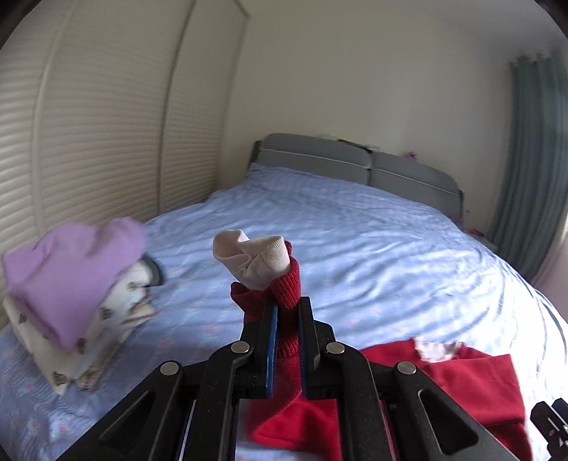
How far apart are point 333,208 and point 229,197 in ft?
1.653

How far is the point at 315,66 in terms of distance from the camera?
178.4 centimetres

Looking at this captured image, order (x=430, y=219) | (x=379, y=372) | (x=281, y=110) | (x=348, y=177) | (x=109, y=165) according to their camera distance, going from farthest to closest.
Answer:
(x=281, y=110)
(x=348, y=177)
(x=430, y=219)
(x=109, y=165)
(x=379, y=372)

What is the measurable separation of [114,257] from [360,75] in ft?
7.565

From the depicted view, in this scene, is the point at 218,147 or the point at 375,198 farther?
the point at 218,147

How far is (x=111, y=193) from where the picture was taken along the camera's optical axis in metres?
0.989

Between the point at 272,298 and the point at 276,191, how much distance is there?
121.5 centimetres

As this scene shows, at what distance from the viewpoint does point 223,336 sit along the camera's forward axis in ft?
0.949

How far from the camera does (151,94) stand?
3.455 ft

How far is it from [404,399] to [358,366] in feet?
0.071

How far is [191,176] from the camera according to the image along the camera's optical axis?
1787 mm

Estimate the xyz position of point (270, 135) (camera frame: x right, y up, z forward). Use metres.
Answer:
(-0.115, 0.823, 1.883)

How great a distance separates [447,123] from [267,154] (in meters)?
1.788

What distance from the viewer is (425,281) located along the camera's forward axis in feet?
1.664

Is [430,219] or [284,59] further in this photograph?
[284,59]

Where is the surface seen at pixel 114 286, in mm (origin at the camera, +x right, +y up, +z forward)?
(-210, -66, 224)

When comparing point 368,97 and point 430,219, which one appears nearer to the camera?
point 430,219

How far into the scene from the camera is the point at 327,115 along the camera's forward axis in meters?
1.903

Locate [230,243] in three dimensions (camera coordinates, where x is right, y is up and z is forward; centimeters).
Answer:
(-3.0, -0.7, 12.8)

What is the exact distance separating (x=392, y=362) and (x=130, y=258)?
1.280ft

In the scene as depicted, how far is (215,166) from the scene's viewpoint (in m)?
2.170

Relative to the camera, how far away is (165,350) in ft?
0.808

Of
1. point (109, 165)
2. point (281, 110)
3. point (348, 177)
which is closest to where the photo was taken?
point (109, 165)
